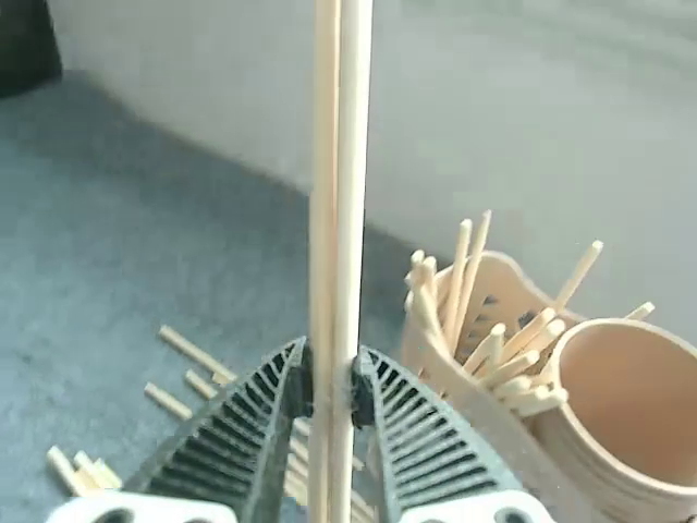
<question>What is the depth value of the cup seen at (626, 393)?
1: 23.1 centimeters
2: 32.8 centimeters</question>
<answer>1</answer>
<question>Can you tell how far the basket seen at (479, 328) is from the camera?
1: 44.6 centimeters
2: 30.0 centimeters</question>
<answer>2</answer>
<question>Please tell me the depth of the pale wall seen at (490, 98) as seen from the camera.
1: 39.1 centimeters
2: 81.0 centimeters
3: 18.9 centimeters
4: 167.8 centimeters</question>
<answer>1</answer>
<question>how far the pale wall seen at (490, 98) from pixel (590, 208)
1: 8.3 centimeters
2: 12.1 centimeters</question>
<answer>2</answer>
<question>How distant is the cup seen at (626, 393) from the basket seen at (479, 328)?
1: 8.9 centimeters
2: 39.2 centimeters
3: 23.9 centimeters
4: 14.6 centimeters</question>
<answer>1</answer>
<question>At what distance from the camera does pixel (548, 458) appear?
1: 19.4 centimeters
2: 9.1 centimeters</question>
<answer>1</answer>
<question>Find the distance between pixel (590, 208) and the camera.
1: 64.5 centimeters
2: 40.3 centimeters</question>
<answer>2</answer>
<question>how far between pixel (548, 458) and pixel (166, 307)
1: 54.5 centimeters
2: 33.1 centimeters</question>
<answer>2</answer>
